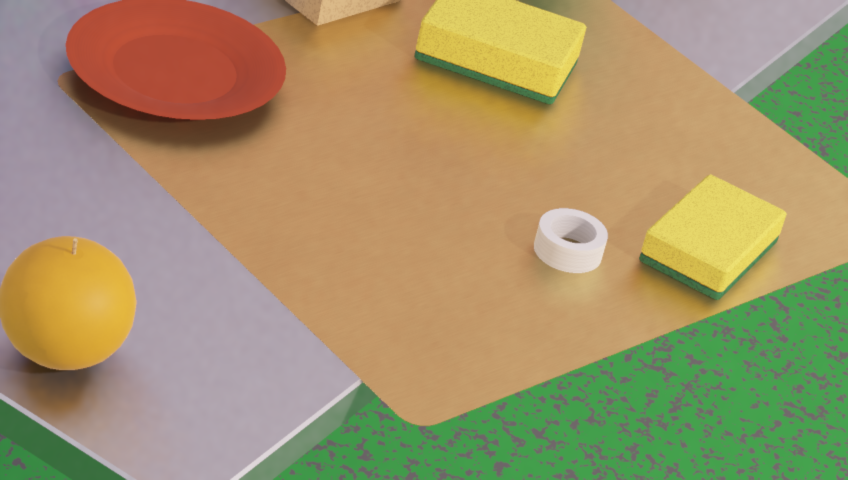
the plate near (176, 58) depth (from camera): 175 centimetres
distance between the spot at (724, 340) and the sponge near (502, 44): 148 centimetres
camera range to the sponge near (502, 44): 179 centimetres
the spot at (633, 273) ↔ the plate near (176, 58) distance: 37 centimetres
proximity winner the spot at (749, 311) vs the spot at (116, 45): The spot at (116, 45)
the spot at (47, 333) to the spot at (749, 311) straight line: 197 centimetres
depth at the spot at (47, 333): 142 centimetres
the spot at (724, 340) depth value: 321 centimetres
